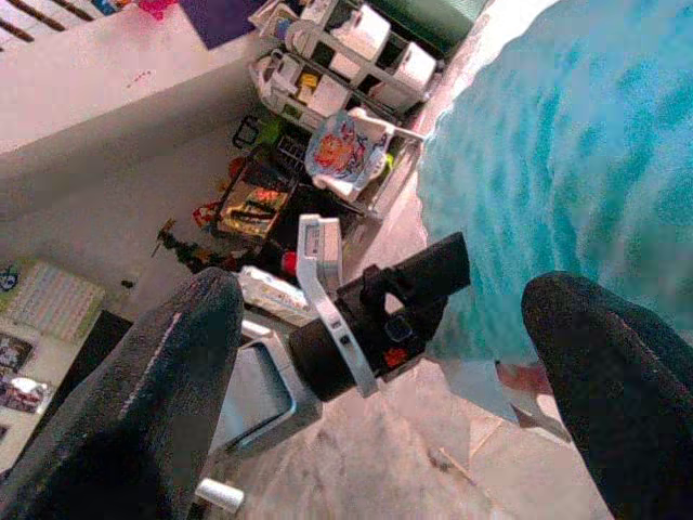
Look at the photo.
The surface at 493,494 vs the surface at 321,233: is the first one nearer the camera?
No.

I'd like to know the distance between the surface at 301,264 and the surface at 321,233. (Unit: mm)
23mm.

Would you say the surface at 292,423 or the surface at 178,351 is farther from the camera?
The surface at 292,423.

